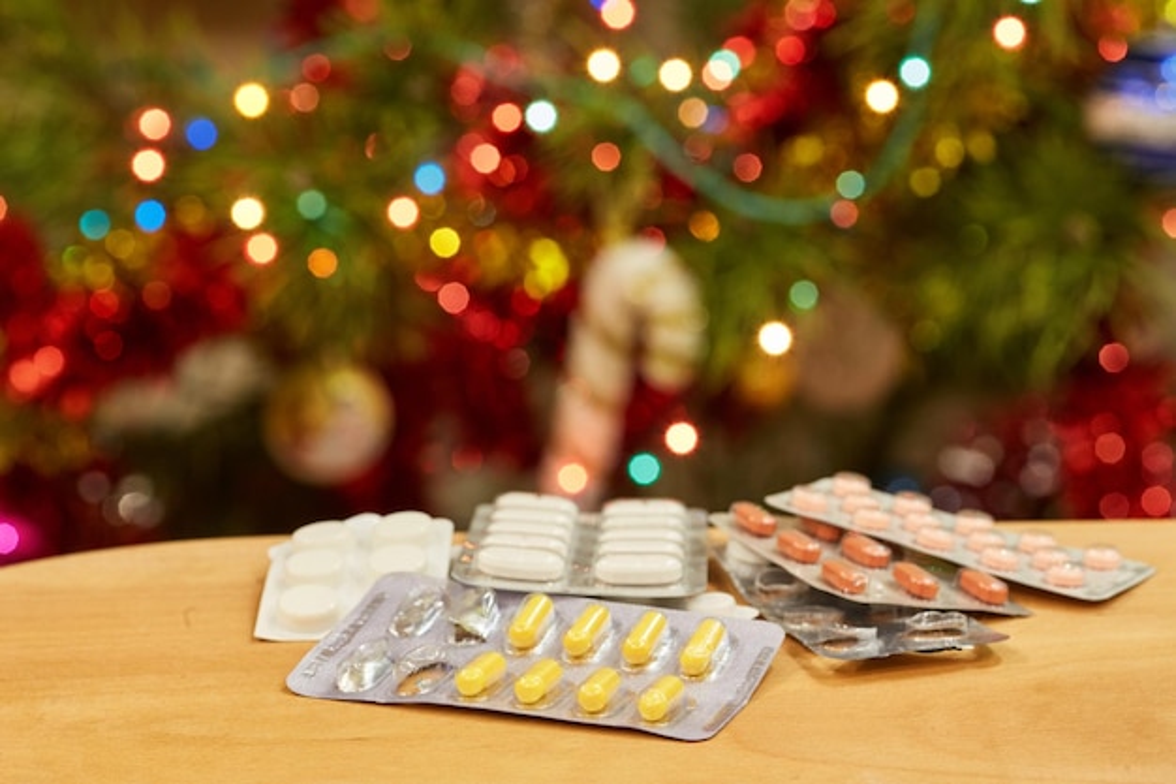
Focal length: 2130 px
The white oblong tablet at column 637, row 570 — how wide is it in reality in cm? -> 0.7 cm.
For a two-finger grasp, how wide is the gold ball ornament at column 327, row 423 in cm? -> 5.4 cm.
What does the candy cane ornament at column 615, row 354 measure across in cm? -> 5.1 cm.
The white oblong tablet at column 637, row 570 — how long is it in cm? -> 2.3 cm.
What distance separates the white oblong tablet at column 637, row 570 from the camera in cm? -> 56.3 cm.
